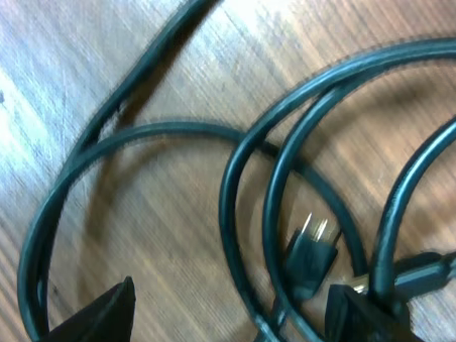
Q: To pick up the plug at (311, 252), how wide is it across? Tell me briefly.
A: The plug at (311, 252) is roughly 1.6 centimeters across.
Q: Along whichever side is longest, how long is the plug at (311, 252)? Tell me briefly.
A: Judging from the image, the plug at (311, 252) is about 2.8 centimeters long.
